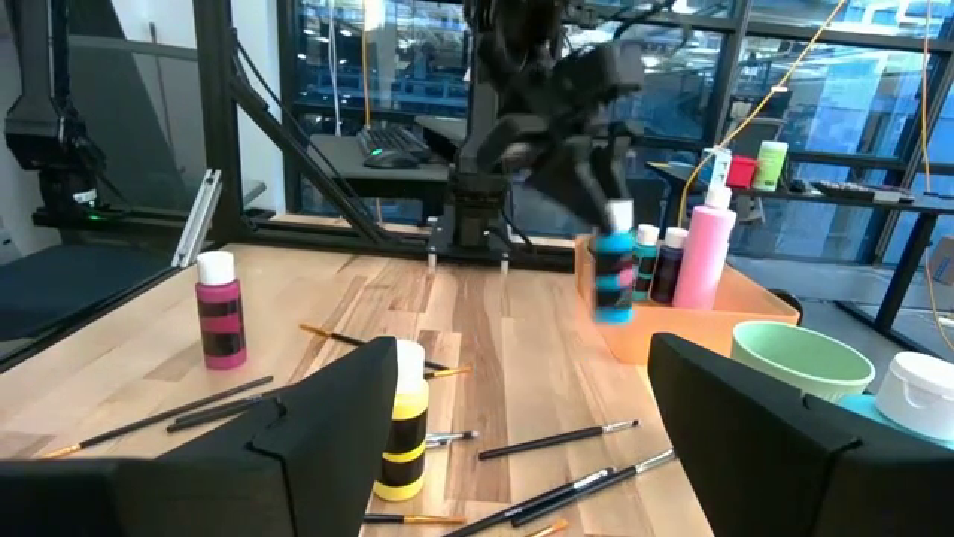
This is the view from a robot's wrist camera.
Q: Someone behind the camera is looking at the green cup seen at <786, 351>. Which way should they turn their head to see the yellow bottle seen at <398, 484>, right or left?
A) left
B) right
A: A) left
Q: If x increases rightward in the image, is the image x of the green cup seen at <786, 351> minus the image x of the yellow bottle seen at <398, 484> positive or negative?
A) positive
B) negative
A: A) positive
